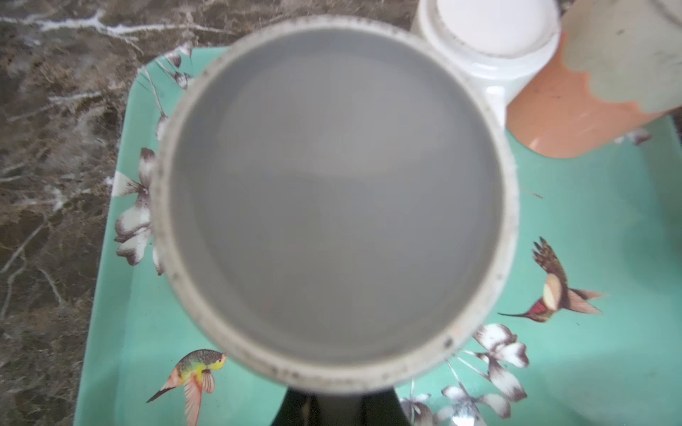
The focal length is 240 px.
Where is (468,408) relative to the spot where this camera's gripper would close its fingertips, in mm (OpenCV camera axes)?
(91, 74, 69)

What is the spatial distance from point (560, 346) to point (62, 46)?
0.50m

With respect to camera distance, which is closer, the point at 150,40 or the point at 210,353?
the point at 210,353

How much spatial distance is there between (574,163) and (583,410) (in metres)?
0.17

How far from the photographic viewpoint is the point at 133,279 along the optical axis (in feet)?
0.60

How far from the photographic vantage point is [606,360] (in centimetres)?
17.0

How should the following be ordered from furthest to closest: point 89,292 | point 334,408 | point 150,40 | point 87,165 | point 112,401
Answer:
point 150,40 → point 87,165 → point 89,292 → point 112,401 → point 334,408

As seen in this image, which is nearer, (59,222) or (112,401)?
(112,401)

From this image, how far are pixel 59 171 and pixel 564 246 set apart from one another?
422mm

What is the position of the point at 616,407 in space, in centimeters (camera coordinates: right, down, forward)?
(19.2, 12.4, 16.4)

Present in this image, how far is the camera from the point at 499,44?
128 millimetres

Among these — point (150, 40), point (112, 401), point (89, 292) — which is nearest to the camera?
point (112, 401)

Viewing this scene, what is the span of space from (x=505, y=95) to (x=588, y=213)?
13.5 cm

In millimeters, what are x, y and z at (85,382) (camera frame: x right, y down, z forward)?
(-163, 101, 153)

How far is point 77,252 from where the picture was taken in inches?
7.50

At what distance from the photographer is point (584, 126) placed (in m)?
0.16

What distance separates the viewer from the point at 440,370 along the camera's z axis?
0.552ft

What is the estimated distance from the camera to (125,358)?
170 millimetres

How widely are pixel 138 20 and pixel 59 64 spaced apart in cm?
8.3

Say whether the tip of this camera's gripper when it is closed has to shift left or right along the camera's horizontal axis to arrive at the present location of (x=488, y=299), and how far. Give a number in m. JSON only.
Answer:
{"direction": "right", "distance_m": 0.031}

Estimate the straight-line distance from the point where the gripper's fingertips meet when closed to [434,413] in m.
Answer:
0.12

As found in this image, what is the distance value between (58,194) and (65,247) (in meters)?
0.04

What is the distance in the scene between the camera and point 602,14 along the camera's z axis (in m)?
0.13

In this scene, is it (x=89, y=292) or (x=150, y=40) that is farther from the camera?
(x=150, y=40)

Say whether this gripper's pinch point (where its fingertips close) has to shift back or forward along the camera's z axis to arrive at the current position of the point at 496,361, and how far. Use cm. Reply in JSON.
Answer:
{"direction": "forward", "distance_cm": 7.5}

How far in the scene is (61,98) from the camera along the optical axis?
0.22m

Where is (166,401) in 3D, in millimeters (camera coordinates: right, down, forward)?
(-118, 122, 164)
